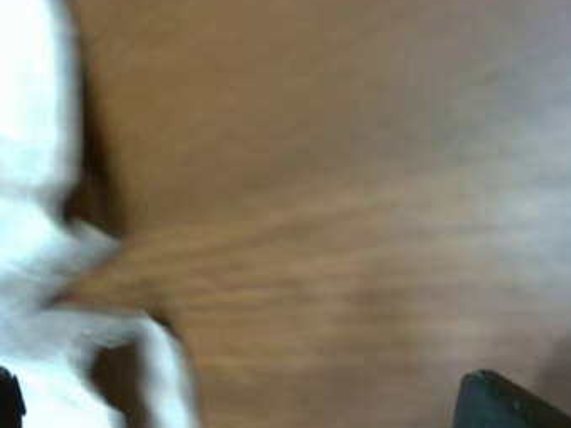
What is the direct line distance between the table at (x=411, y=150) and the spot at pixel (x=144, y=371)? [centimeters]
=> Roughly 13.6 cm
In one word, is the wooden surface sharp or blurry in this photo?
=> Blurry
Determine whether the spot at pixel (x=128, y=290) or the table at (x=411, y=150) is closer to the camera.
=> The table at (x=411, y=150)
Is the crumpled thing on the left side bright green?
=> No, it's white
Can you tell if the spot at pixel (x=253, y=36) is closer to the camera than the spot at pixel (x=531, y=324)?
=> Nope
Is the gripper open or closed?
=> It looks open
